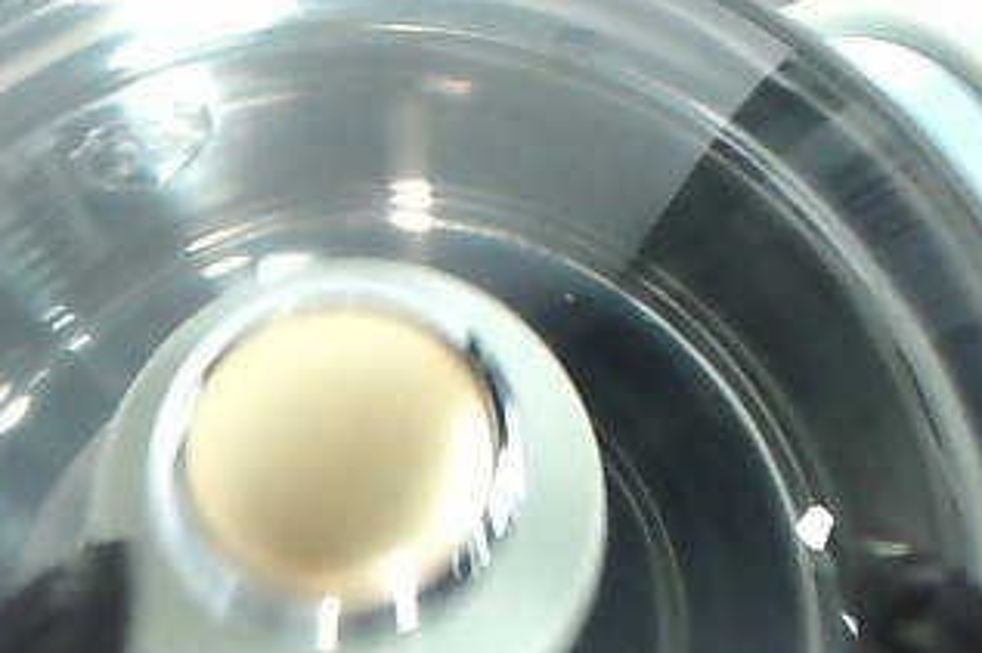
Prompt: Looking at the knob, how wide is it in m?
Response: Width-wise, the knob comes in at 0.040 m.

